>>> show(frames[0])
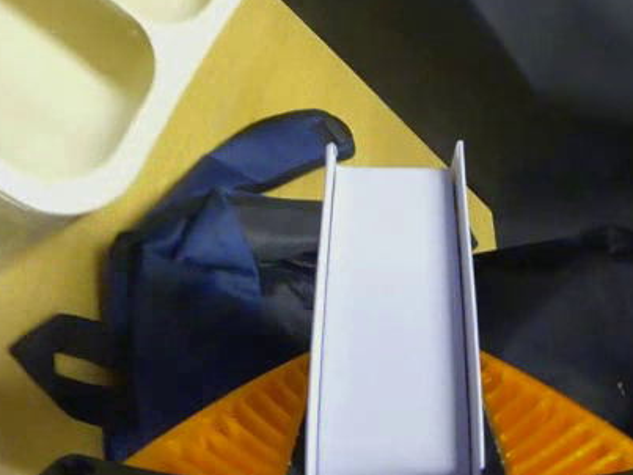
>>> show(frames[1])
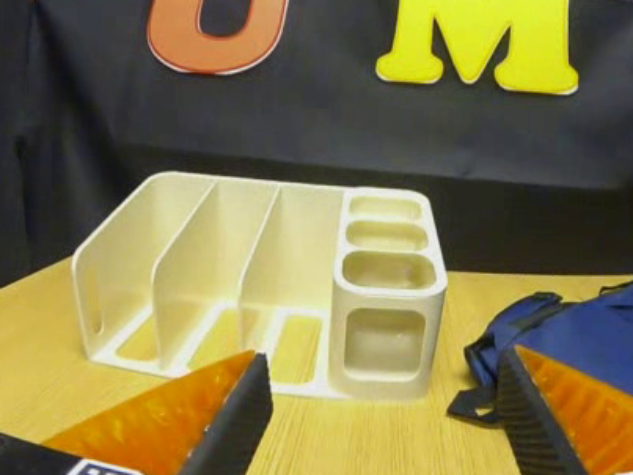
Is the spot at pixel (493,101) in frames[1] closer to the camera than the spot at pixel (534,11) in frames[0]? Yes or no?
no
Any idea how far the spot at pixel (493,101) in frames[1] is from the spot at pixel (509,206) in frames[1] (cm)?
around 19.7 centimeters
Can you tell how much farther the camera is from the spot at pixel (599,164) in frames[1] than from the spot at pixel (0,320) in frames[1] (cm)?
around 20.7 centimeters
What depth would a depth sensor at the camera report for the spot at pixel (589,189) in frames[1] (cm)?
around 71.9 centimeters
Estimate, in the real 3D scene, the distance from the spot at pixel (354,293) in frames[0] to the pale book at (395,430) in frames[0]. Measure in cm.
around 4.1 centimeters
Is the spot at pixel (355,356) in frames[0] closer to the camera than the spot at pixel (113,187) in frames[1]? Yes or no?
yes
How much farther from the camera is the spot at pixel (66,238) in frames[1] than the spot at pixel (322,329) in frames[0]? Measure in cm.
82.5 centimeters
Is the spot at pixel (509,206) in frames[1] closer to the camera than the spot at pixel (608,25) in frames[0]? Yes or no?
no
